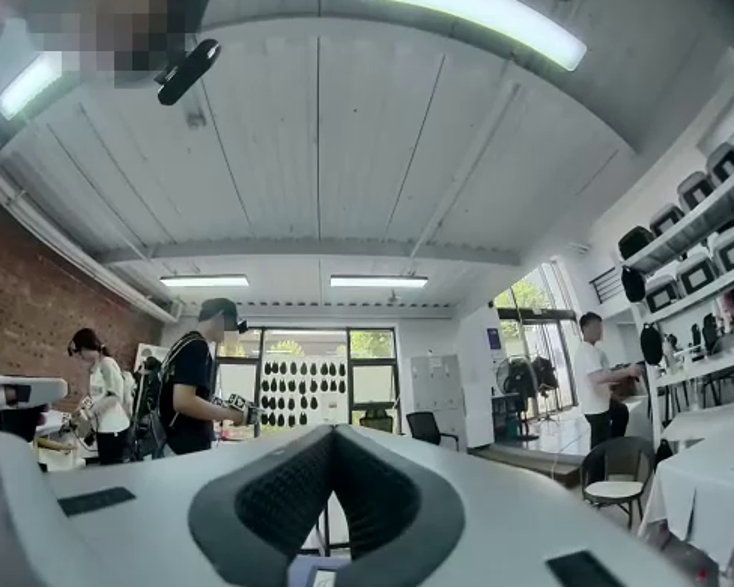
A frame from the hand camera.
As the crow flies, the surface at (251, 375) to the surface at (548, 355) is 6.94m.
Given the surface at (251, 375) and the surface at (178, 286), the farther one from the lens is the surface at (251, 375).
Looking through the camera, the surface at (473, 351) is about 4.58m away.
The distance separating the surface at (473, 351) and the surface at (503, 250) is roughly 2.48m.
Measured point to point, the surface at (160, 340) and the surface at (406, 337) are 4.97m apart.
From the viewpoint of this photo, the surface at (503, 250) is 2.93m away.
